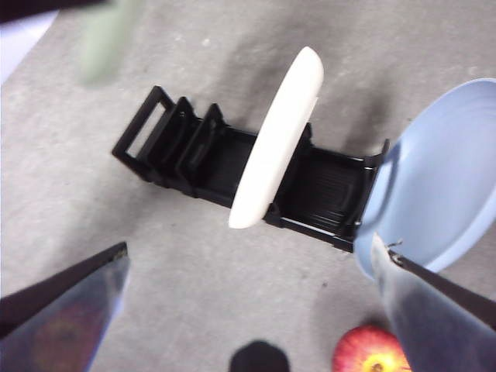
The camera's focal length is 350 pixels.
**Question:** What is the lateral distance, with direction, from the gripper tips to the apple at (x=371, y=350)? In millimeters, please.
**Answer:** Around 102 millimeters to the right.

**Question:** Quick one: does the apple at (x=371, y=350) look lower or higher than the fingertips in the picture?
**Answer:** The apple at (x=371, y=350) is lower in the picture.

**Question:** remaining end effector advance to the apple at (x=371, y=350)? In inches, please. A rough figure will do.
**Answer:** Roughly 5 inches.

